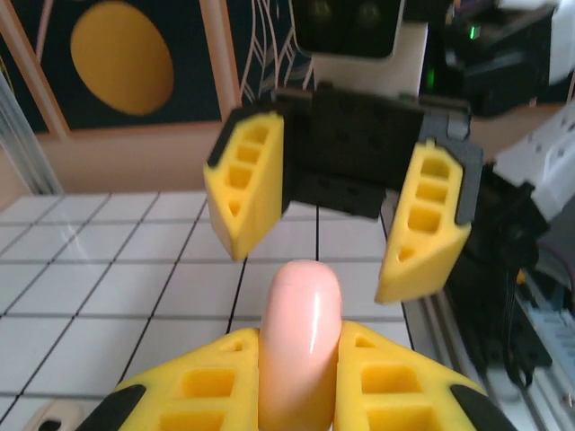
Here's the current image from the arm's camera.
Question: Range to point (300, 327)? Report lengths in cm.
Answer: approximately 7.9 centimeters

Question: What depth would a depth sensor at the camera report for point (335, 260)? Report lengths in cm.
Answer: approximately 48.4 centimeters

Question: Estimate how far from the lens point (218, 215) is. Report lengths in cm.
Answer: approximately 13.9 centimeters

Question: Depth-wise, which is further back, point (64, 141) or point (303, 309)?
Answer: point (64, 141)

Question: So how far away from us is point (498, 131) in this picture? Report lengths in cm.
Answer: approximately 62.1 centimeters

